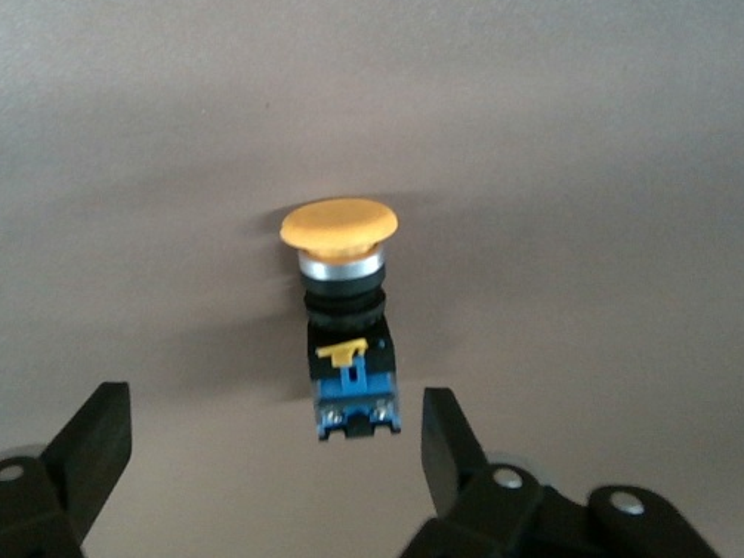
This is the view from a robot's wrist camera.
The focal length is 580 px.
In gripper coordinates, how is the button at column 343, row 314 offset from the fingertips?
Right by 0.021 meters / up by 0.025 meters / forward by 0.028 meters.
